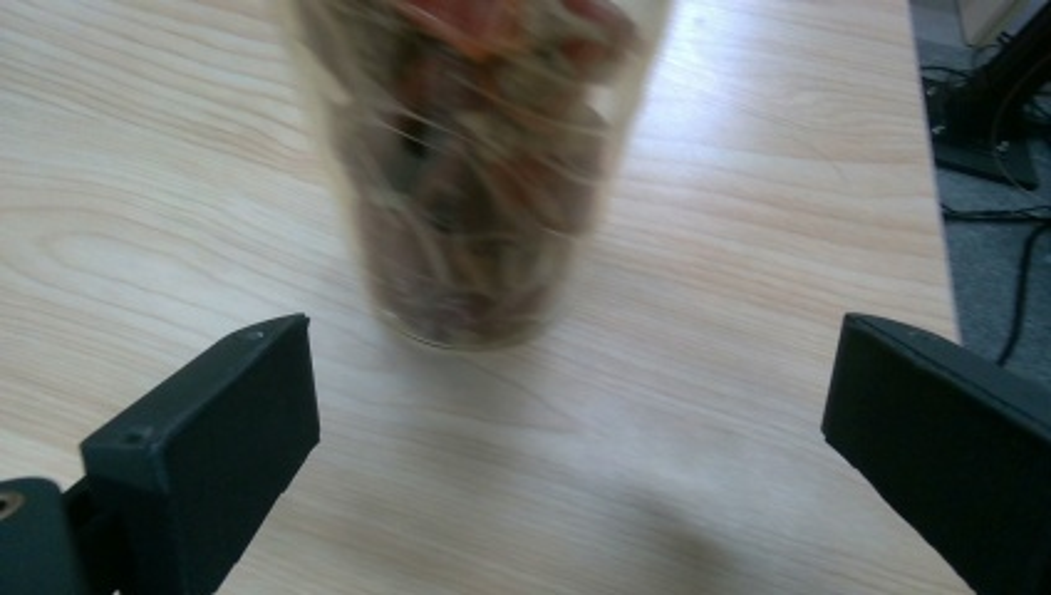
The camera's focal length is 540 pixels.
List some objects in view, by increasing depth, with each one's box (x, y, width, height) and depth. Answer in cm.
clear plastic container: [280, 0, 387, 350]; 8.5 cm
black cable: [996, 223, 55, 144]; 99.4 cm
black cable: [942, 203, 109, 20]; 106.8 cm

